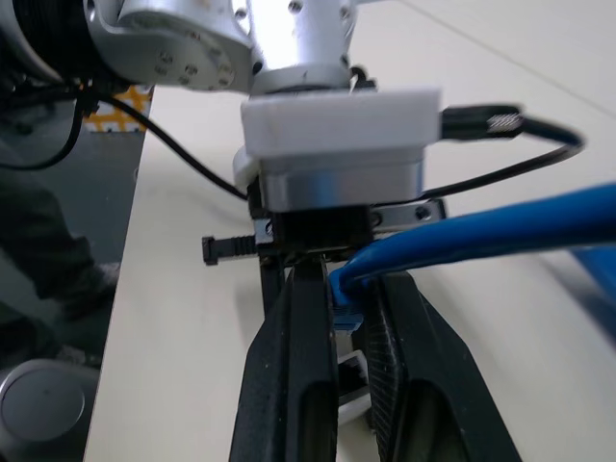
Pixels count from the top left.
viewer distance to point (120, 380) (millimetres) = 188
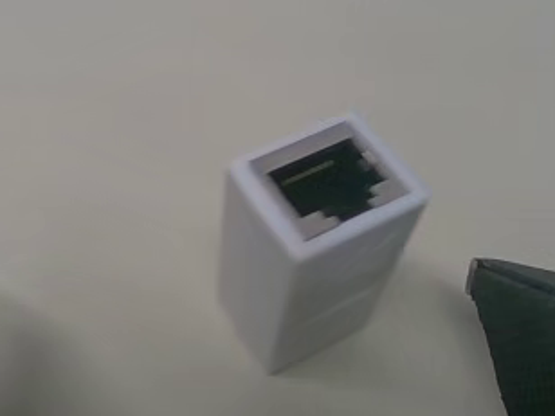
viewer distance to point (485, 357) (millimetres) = 109
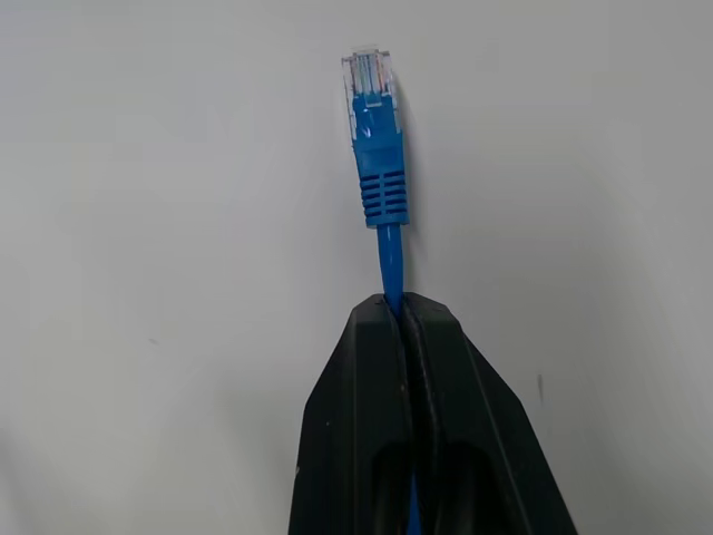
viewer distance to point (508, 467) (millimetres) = 58
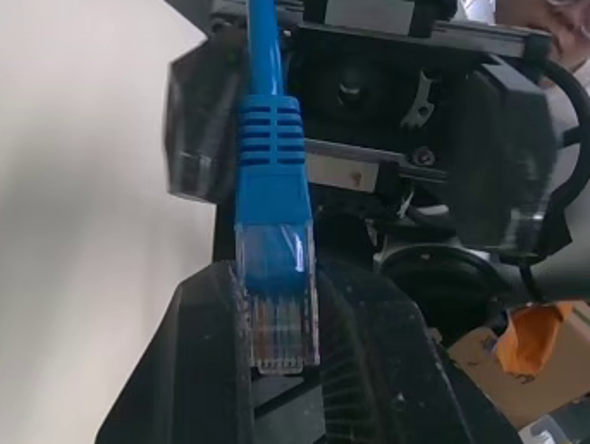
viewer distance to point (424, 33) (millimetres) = 165
